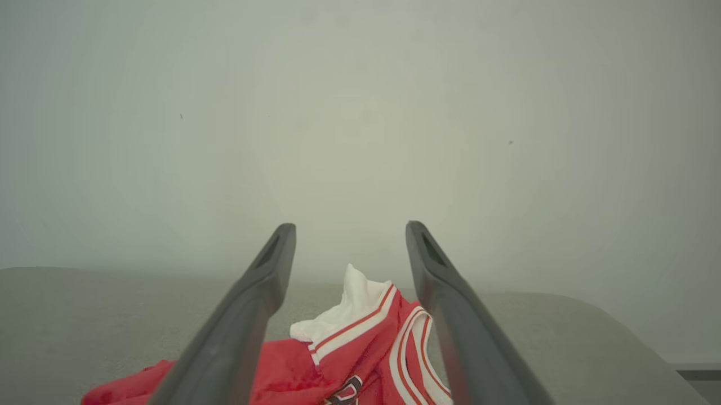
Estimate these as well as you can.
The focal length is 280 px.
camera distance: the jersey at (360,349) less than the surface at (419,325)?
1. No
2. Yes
2. Yes
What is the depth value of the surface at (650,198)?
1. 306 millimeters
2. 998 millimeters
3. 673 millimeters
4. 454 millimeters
4. 454 millimeters
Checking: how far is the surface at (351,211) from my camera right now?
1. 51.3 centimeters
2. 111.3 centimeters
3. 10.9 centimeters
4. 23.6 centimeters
1. 51.3 centimeters
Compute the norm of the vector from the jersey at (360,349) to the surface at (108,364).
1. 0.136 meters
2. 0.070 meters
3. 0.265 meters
3. 0.265 meters
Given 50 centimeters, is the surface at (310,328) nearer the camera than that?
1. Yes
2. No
1. Yes
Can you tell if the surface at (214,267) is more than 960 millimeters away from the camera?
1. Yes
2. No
2. No
